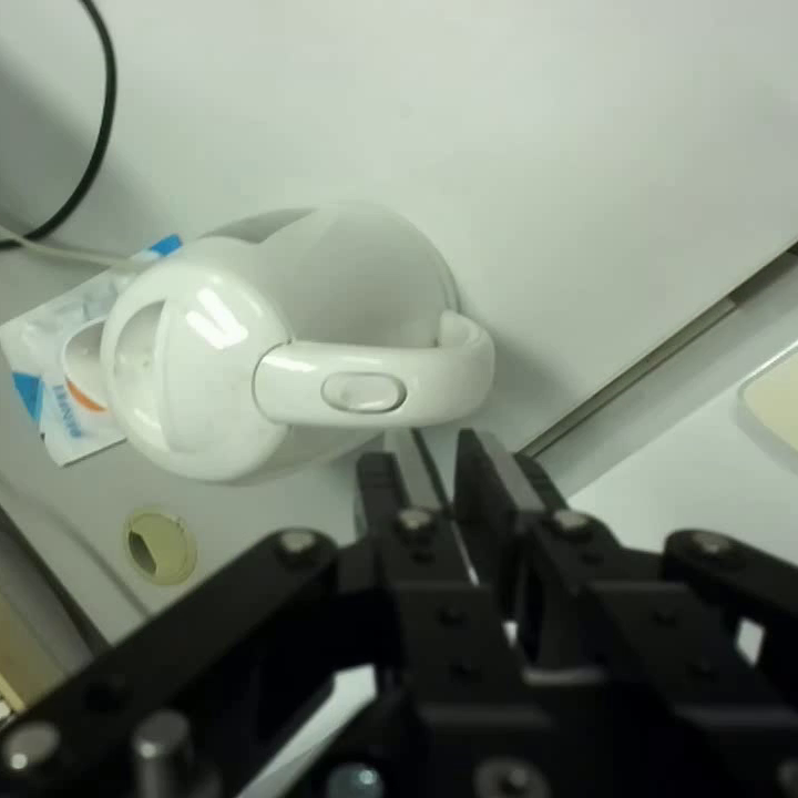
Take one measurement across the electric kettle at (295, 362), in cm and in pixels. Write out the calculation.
Physical size ≈ 13.9 cm
Opposite edges: (252, 222), (324, 457)
Size in pixels = √((324 − 252)² + (457 − 222)²) = 246 px
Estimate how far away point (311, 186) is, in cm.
59.5
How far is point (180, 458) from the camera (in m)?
0.408
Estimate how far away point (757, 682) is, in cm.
9.0
